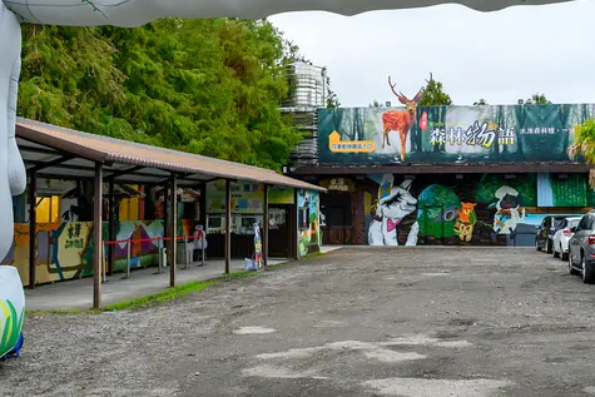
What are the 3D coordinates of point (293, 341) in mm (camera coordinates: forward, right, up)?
(9773, -36, -1579)

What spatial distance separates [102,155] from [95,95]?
33.9 ft

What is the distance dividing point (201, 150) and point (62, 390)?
20.3 metres

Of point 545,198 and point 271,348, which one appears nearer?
point 271,348

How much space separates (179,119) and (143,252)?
214 inches

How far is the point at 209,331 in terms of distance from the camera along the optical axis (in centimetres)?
1073

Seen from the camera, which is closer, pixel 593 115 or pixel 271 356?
pixel 271 356

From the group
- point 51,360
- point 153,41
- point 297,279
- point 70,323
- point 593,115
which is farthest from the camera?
point 593,115

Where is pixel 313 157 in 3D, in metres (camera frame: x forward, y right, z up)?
(32.70, 0.63, 1.60)

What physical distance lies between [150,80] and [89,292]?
10029mm

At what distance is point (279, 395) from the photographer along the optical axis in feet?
22.7

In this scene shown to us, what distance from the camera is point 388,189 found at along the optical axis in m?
32.3

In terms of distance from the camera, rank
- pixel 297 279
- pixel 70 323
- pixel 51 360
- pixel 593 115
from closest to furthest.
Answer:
pixel 51 360
pixel 70 323
pixel 297 279
pixel 593 115

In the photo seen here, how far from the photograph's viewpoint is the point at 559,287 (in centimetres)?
1569

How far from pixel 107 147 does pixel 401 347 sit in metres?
7.85

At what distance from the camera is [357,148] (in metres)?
31.6

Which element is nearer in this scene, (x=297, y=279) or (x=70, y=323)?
(x=70, y=323)

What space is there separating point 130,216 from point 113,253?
2429 millimetres

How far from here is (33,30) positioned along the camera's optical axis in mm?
20644

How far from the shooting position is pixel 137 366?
8340 millimetres

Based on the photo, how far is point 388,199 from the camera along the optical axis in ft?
106

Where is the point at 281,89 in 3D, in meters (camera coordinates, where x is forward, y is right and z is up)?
(32.57, -0.61, 4.17)

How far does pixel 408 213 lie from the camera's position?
32.1 meters
